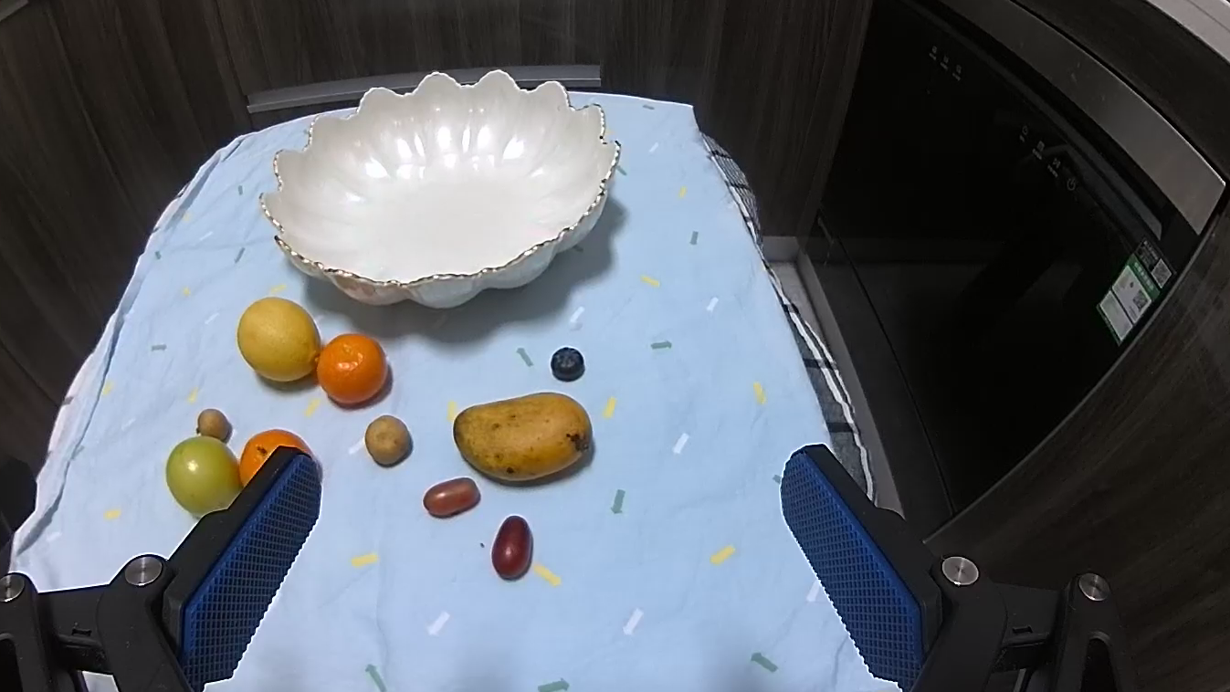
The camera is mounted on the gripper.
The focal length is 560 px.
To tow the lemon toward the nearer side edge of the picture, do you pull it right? no
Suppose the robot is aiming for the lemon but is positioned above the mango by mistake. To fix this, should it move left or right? left
